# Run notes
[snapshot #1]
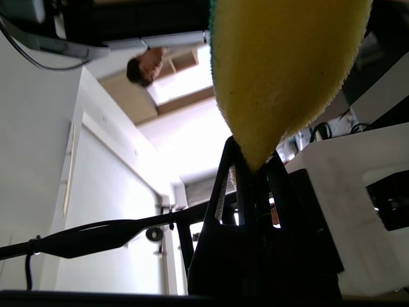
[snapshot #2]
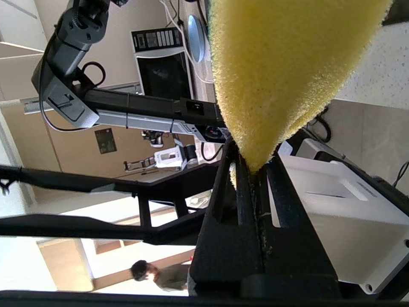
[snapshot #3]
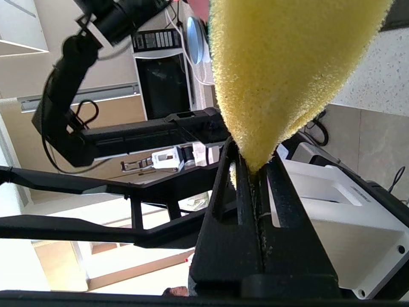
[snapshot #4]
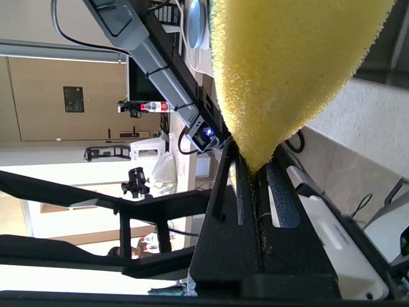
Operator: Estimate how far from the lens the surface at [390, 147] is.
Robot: about 0.35 meters
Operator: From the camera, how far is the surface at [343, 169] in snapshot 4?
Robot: about 1.60 meters
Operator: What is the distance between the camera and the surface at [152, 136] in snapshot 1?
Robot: about 4.07 meters
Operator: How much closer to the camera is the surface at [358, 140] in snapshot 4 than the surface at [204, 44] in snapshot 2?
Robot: 0.80 meters
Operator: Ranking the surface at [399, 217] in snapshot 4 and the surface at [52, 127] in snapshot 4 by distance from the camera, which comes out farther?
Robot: the surface at [52, 127] in snapshot 4
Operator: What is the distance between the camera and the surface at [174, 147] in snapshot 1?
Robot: about 4.31 meters
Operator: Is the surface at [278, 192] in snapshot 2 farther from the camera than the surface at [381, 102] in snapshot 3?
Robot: no
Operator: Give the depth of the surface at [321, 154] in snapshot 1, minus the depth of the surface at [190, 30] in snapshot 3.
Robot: -1.04 meters
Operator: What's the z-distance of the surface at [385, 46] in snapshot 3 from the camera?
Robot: about 0.33 meters
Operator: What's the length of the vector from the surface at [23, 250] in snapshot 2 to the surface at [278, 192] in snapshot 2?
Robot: about 3.44 meters
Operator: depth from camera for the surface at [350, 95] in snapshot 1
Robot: about 0.48 meters
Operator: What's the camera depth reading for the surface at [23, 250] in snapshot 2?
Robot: about 2.84 meters
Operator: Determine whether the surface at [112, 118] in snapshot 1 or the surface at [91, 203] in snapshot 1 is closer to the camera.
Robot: the surface at [91, 203] in snapshot 1
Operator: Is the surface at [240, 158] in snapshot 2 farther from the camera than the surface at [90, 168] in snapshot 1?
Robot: no
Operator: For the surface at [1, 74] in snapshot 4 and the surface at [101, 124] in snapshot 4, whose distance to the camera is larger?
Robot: the surface at [101, 124] in snapshot 4
